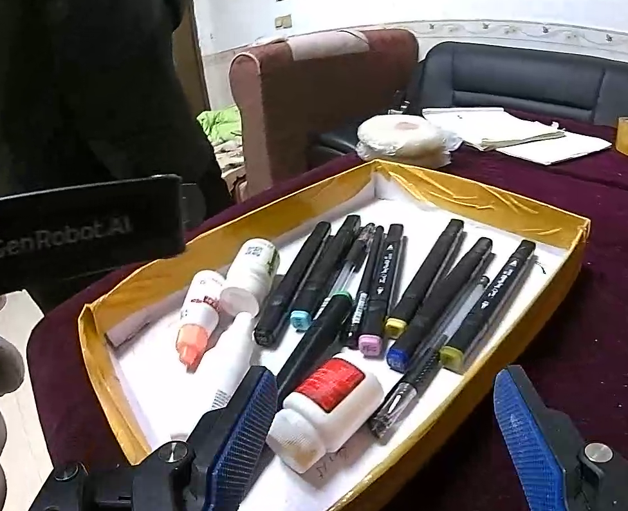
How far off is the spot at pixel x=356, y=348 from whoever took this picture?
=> about 23.3 cm
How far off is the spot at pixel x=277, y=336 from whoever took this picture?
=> about 25.0 cm
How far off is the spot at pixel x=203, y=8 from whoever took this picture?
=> about 285.1 cm
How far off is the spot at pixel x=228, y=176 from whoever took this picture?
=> about 171.5 cm
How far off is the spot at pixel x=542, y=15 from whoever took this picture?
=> about 128.4 cm
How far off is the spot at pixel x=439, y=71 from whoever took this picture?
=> about 154.1 cm
